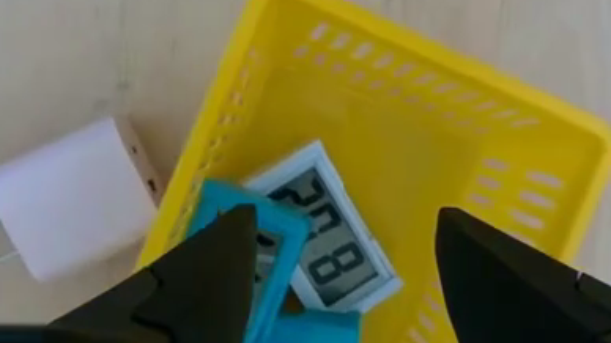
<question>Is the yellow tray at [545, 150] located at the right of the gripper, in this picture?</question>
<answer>Yes.</answer>
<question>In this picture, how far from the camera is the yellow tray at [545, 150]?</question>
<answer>16.2 cm.</answer>
